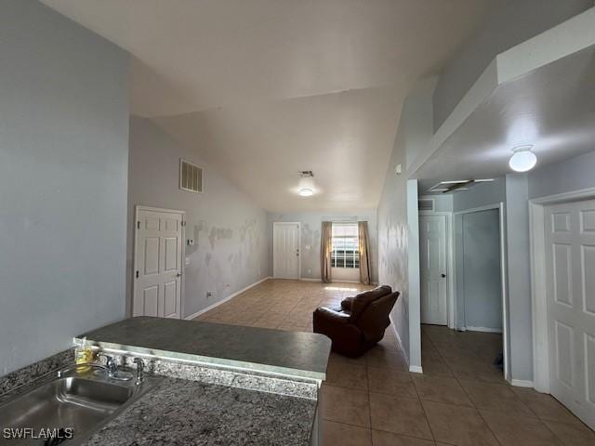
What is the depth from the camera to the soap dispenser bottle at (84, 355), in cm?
116.3
